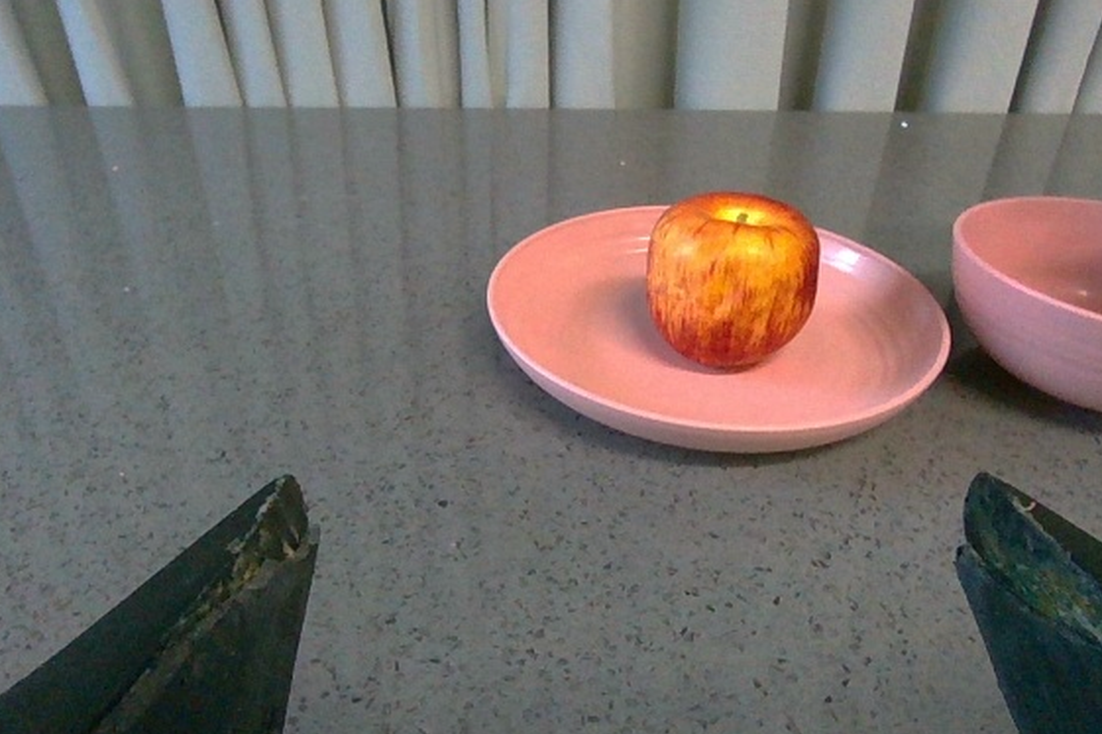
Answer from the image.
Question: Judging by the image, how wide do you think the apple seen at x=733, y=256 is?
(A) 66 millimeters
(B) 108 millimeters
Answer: A

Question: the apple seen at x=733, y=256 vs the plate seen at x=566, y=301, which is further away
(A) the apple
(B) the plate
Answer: B

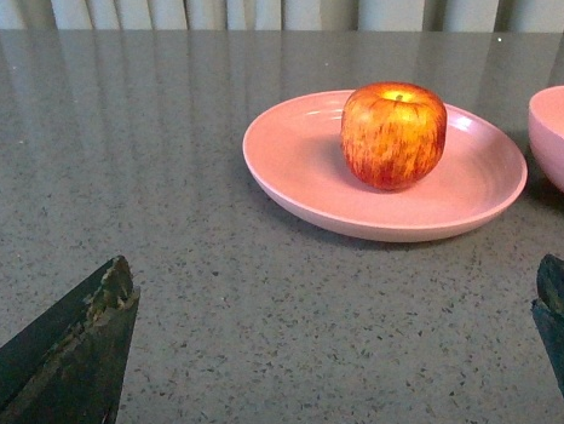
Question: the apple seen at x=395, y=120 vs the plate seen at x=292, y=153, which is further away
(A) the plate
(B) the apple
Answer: A

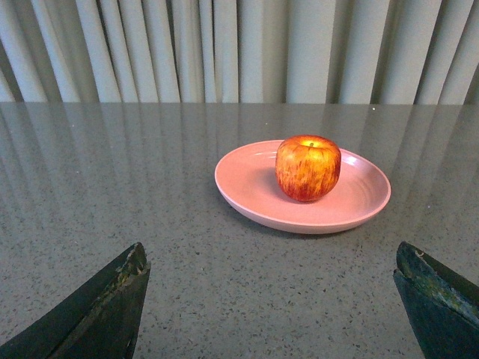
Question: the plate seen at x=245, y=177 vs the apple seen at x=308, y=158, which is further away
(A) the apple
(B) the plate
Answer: B

